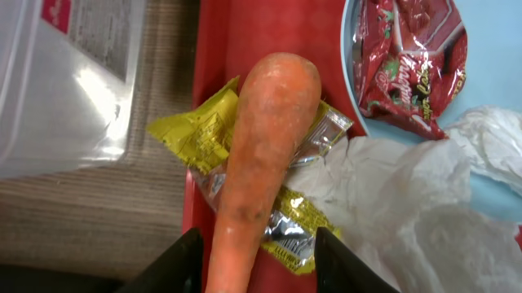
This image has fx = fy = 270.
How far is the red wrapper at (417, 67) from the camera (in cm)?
13.4
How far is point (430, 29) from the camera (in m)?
0.139
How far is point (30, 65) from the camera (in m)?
0.072
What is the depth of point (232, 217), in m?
0.126
